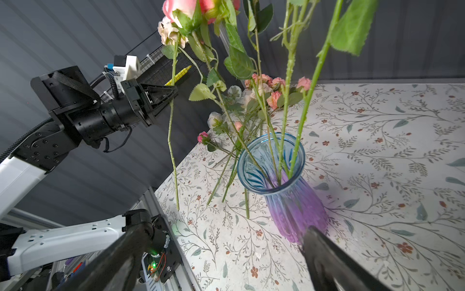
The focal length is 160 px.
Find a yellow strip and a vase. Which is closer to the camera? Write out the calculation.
Yellow strip: at (181, 74), depth ≈ 57.1 cm
Vase: at (296, 207), depth ≈ 26.1 cm
Compare the depths: 26.1 < 57.1
Answer: vase
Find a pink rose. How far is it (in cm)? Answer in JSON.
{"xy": [272, 100], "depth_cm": 62.4}
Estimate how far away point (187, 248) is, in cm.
46.6
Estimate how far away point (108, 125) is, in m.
0.325
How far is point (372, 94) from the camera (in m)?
0.466
